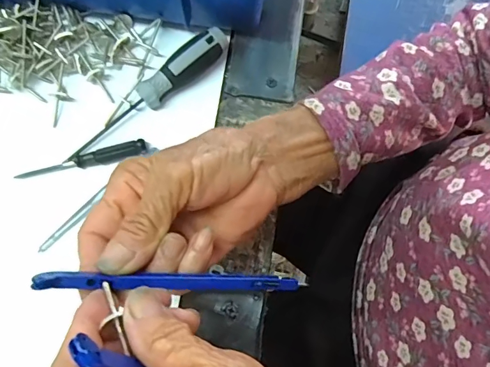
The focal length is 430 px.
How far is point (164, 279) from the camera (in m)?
0.193
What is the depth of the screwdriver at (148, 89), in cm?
31.3
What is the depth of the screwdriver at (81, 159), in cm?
30.5
